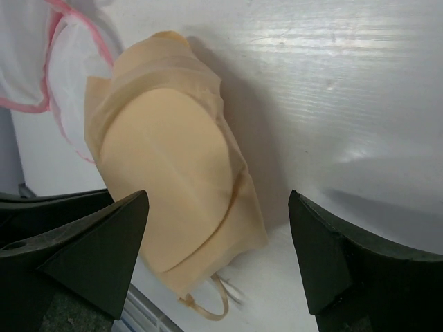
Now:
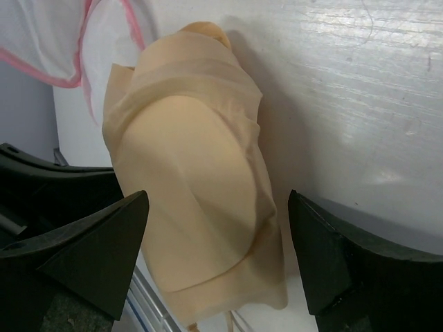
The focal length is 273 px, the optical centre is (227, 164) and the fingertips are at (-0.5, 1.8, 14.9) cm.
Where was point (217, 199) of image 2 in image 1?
[199, 165]
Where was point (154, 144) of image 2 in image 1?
[137, 136]
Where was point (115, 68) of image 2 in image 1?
[90, 79]
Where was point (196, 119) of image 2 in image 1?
[172, 103]
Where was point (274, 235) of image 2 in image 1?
[248, 184]
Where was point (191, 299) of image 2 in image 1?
[187, 269]
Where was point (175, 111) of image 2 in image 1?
[153, 101]
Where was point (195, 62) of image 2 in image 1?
[164, 59]
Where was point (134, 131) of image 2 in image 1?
[116, 128]
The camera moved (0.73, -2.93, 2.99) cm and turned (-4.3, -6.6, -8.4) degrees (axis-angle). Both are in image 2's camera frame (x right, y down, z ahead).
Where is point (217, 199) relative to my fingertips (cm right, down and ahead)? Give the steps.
In image 1: (199, 165)
Lens distortion: small
Without the rotation = (199, 165) rotated by (4.3, 6.6, 8.4) degrees = (232, 143)
Parallax in y = 143 - 199 = -56 px
Pixels from centre = 143 - 164 = -21 px
Depth = (focal length * move down - pixels from centre * move ahead) / parallax = (273 * (-2.93) - (-21) * 2.99) / (-56) = (-799.89 - (-62.79)) / (-56) = -737.1 / (-56) = 13.2 cm
Right of the camera = (x - centre x) * depth / focal length = (217 - 227) * 13.2 / 273 = -0.5 cm
Down from the camera = (y - centre y) * depth / focal length = (199 - 164) * 13.2 / 273 = 1.7 cm
From the fingertips = (right, down, depth) - fingertips = (-0.5, 1.7, 13.2) - (-0.5, 1.8, 14.9) = (0.0, -0.1, -1.7) cm
If I closed now, would that point be between the fingertips? maybe
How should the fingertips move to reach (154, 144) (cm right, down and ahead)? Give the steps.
In image 1: (137, 136)
Lens distortion: small
Without the rotation = (137, 136) rotated by (4.3, 6.6, 8.4) degrees = (176, 106)
Parallax in y = 106 - 144 = -38 px
Pixels from centre = 106 - 164 = -58 px
Depth = (focal length * move down - pixels from centre * move ahead) / parallax = (273 * (-2.93) - (-58) * 2.99) / (-38) = (-799.89 - (-173.42)) / (-38) = -626.47 / (-38) = 16.5 cm
Right of the camera = (x - centre x) * depth / focal length = (154 - 227) * 16.5 / 273 = -4.4 cm
Down from the camera = (y - centre y) * depth / focal length = (144 - 164) * 16.5 / 273 = -1.2 cm
From the fingertips = (right, down, depth) - fingertips = (-4.4, -1.2, 16.5) - (-0.5, 1.8, 14.9) = (-3.9, -3.0, 1.6) cm
If I closed now, would that point be between the fingertips? no
